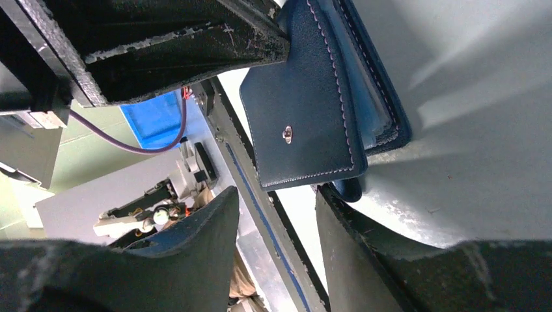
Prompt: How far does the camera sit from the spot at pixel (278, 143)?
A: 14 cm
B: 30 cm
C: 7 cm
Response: A

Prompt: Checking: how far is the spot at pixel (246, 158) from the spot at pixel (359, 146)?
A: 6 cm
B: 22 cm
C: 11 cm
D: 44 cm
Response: B

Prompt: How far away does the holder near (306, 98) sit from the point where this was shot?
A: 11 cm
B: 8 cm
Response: A

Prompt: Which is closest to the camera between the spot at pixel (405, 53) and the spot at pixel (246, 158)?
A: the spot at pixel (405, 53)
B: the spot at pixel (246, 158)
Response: A

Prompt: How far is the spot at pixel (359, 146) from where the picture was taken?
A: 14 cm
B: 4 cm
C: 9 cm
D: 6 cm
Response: C

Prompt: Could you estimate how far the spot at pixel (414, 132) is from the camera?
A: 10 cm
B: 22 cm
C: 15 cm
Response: A

